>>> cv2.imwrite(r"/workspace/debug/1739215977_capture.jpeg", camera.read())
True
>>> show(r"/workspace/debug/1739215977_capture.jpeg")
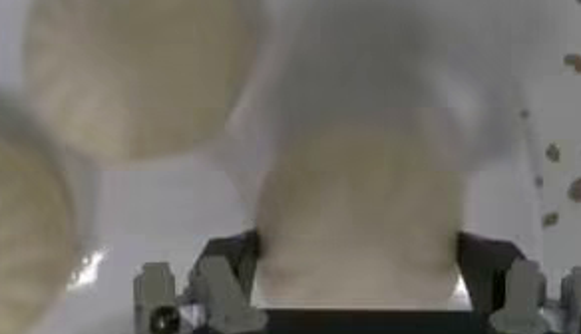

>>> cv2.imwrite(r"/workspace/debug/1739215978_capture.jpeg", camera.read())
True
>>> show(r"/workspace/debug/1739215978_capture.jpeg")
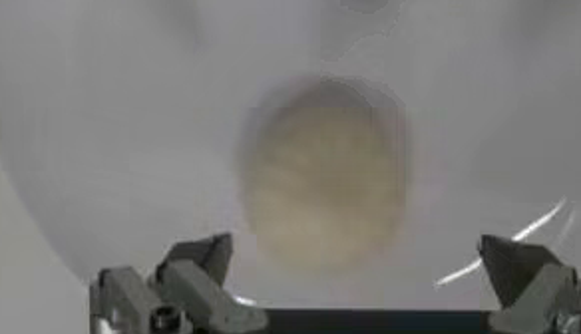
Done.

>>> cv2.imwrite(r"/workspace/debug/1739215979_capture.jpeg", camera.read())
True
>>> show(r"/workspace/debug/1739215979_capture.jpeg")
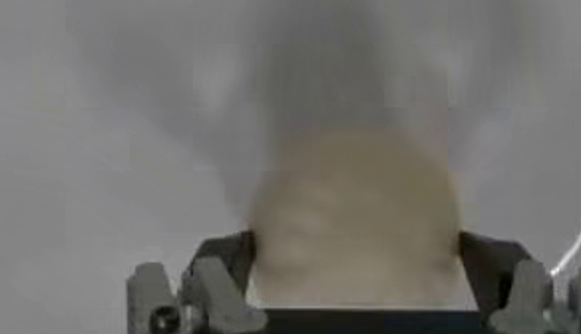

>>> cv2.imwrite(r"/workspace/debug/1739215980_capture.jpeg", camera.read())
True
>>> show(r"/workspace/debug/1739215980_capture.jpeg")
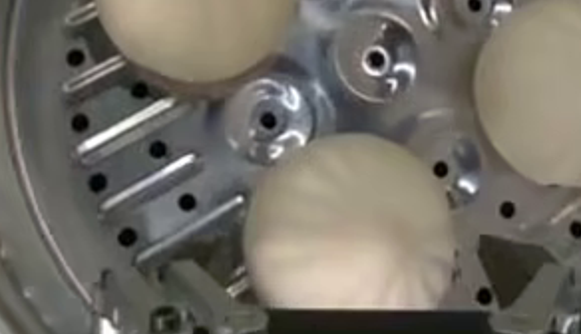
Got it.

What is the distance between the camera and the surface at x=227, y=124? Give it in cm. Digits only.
25.0
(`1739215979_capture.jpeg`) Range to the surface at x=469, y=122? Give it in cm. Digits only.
28.5
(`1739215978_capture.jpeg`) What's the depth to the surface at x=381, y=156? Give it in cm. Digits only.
33.5
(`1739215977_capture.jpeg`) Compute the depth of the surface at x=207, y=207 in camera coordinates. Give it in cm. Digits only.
28.4
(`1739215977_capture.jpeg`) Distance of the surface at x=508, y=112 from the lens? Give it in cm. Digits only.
30.5
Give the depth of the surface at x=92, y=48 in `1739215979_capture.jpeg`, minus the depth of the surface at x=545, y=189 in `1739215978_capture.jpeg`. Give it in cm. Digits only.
-8.2
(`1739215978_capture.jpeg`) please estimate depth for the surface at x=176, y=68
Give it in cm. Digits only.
32.3
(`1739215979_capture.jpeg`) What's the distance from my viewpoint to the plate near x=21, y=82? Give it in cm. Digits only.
26.3
